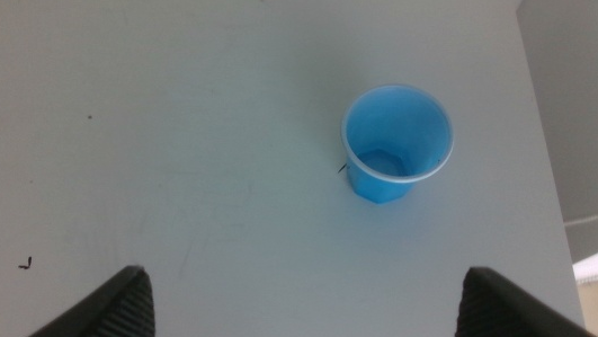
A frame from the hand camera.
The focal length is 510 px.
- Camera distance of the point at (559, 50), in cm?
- I'd estimate 68.2cm.
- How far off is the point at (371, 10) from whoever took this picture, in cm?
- 47.6cm, roughly.
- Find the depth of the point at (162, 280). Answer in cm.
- 37.3cm from the camera.
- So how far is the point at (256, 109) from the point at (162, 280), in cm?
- Straight line: 15.8cm.
